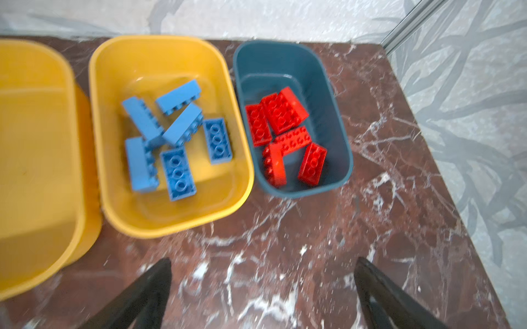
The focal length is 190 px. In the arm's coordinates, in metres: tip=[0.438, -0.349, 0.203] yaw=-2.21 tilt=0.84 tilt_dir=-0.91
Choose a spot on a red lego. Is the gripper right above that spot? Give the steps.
Red lego: pixel (313, 160)
Where the gripper would land: (223, 246)
Gap right in the picture ≈ 0.145 m
Gap up in the picture ≈ 0.127 m
Picture right, in the arm's axes = (cos(yaw), sin(yaw)) = (cos(-2.21), sin(-2.21)) = (-0.597, -0.803)
Picture up, in the arm's axes = (-sin(yaw), cos(yaw)) = (0.803, -0.597)
Move = gap right × picture right + gap up × picture up = 0.145 × (-0.597, -0.803) + 0.127 × (0.803, -0.597) = (0.015, -0.192) m
Goal = tip + move = (0.438, -0.349) + (0.015, -0.192) = (0.453, -0.541) m
Length of the move = √(0.015² + (-0.192)²) = 0.193 m
Lined up (within 0.02 m)? 0.193 ≥ 0.02, so no
